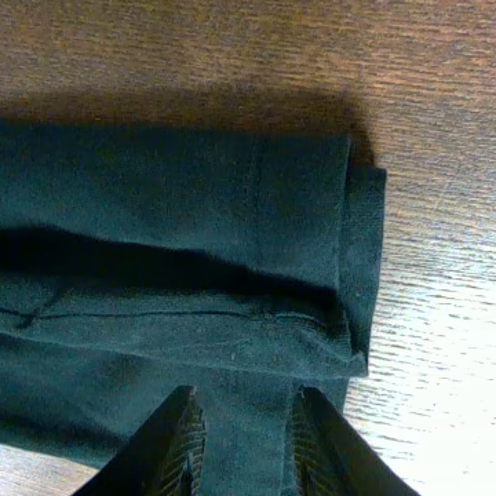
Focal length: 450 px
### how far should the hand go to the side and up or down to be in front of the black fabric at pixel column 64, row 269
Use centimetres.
6.1 cm to the left / 0.2 cm up

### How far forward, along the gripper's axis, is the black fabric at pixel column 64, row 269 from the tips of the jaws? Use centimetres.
6.1 cm

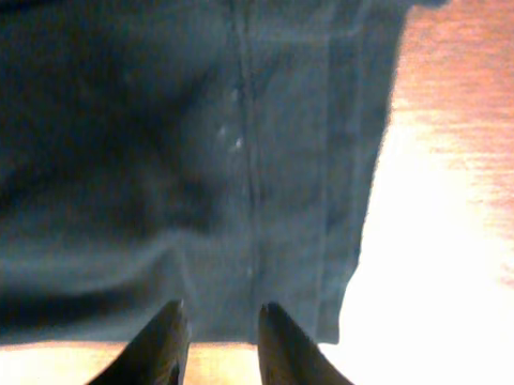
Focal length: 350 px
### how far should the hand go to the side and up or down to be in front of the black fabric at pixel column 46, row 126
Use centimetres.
5.4 cm to the left / 4.5 cm up

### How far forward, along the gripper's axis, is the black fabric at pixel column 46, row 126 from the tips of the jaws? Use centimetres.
3.2 cm

